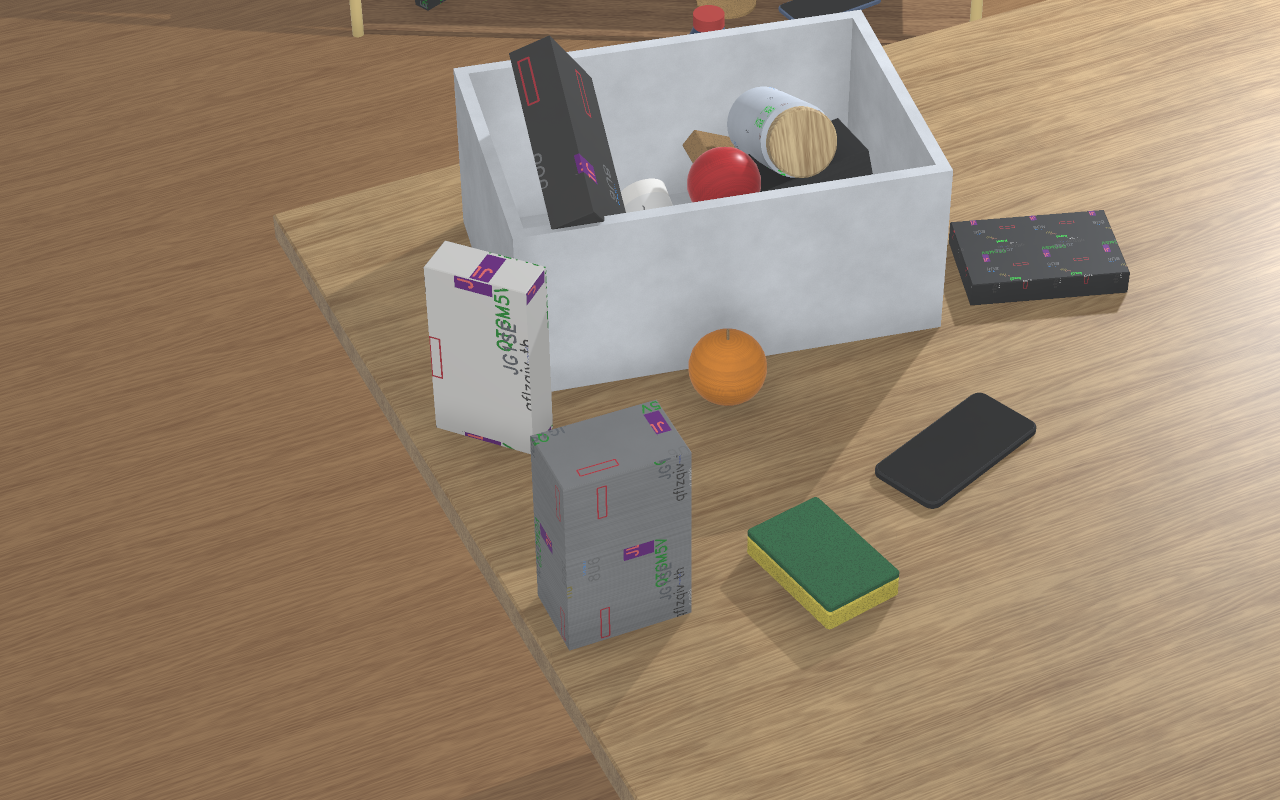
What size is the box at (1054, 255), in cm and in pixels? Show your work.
Real size ≈ 15.0 cm
Opposite edges: (956, 264), (1120, 250)
Size in pixels = √((1120 - 956)² + (264 - 250)²) = 165 px
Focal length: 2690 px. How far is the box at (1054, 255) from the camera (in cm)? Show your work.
Depth = focal length × real size / size in pixels = 2690 × 15.0 / 165 = 244.5 cm
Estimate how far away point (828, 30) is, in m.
2.460
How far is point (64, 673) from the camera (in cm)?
292.8
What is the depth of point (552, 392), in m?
2.324
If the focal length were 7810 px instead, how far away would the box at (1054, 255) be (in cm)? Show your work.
Depth = focal length × real size / size in pixels = 7810 × 15.0 / 165 = 710.0 cm
